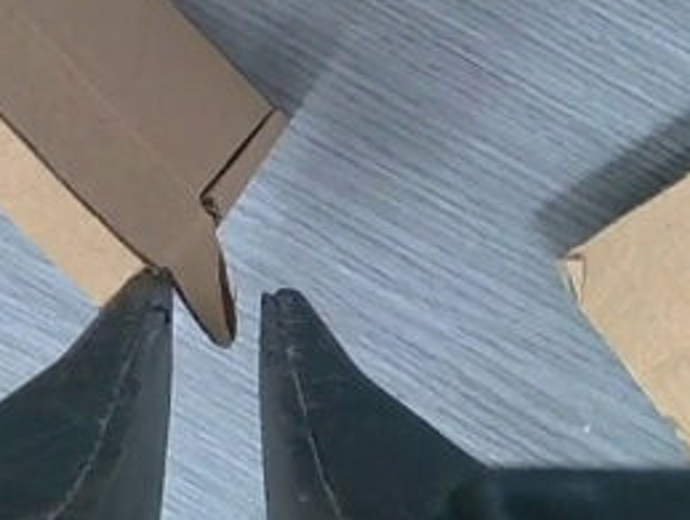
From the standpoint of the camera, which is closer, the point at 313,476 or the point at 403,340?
the point at 313,476

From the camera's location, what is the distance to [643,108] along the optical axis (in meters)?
0.229

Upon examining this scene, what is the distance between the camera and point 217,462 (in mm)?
264

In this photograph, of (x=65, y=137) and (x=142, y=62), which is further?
(x=142, y=62)

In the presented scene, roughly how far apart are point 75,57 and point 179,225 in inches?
1.32

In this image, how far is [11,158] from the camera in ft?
0.474

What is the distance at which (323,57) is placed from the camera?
231 millimetres

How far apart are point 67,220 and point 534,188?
4.73 inches

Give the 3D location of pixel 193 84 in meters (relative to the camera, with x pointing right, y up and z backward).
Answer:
(-0.029, 0.034, -0.197)

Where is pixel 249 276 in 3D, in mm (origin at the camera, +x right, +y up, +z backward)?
(-23, -4, -248)

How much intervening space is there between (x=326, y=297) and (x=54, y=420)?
0.518 feet

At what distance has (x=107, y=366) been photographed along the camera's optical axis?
0.107 m

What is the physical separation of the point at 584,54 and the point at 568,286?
0.049 metres

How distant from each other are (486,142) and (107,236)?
11.2 cm

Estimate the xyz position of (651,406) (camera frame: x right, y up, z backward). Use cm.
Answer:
(6.9, -3.3, -25.1)

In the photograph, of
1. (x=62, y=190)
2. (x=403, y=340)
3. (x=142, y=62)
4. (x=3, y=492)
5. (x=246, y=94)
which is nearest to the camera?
(x=3, y=492)

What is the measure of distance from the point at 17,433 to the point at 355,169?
156 mm

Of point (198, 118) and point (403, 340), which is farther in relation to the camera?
point (403, 340)

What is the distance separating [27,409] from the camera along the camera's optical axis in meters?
0.094

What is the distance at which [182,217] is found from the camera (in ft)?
0.503

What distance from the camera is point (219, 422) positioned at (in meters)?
0.261

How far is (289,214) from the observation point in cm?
24.3

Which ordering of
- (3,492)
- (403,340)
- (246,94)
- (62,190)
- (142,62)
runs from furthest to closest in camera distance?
(403,340)
(246,94)
(142,62)
(62,190)
(3,492)
